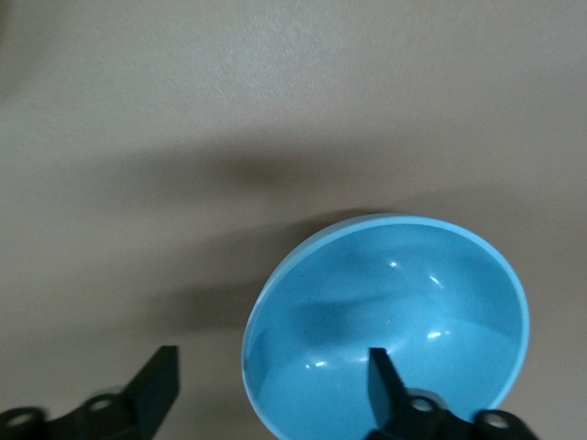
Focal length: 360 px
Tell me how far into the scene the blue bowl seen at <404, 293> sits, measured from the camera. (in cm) 19.7 cm.
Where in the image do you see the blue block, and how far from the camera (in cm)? Blue block not visible.
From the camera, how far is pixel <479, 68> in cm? 18.0 cm.
